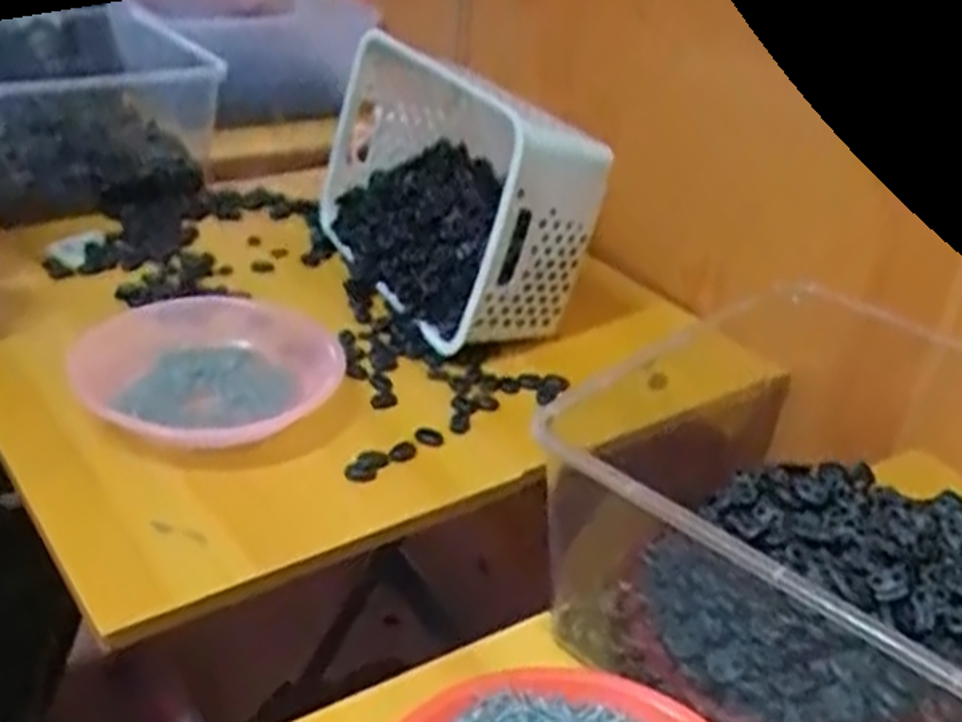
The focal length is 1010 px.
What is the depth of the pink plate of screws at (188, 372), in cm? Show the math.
Edge pixels: (65, 367), (346, 367)
Actual size ≈ 21.8 cm
Size in the image = 346 - 65 = 281 px
Distance = focal length × actual size / size in the image = 1010 × 21.8 / 281 = 78.4 cm
